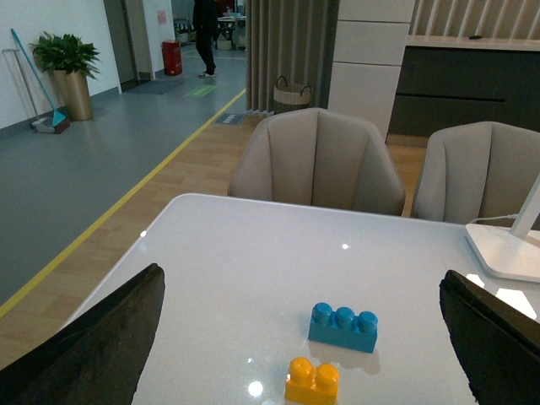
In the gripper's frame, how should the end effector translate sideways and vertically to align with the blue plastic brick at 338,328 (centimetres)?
Right by 8.8 cm, then down by 30.9 cm.
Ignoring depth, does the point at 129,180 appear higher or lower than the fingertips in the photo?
Higher.
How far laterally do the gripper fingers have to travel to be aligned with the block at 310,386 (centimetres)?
Right by 3.9 cm.
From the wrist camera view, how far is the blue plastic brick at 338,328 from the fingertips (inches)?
Approximately 15.8 in.
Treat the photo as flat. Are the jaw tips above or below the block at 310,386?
Above.
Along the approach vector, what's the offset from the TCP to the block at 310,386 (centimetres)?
Approximately 15.6 cm.
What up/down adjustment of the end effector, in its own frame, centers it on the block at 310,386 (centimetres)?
Down by 30.5 cm.
